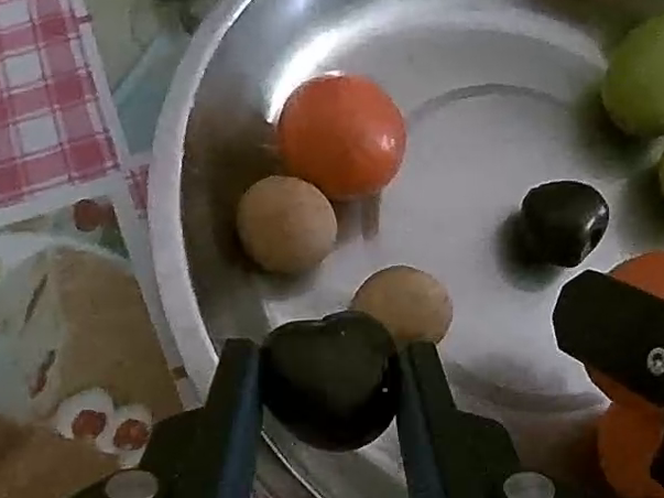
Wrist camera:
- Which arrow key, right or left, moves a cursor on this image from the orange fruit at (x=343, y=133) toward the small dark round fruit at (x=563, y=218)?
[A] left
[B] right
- B
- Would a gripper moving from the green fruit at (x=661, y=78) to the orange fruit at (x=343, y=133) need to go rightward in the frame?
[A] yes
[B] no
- B
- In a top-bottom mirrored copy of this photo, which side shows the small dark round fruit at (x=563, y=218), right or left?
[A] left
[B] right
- B
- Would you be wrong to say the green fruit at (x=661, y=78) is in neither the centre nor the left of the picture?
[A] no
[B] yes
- A
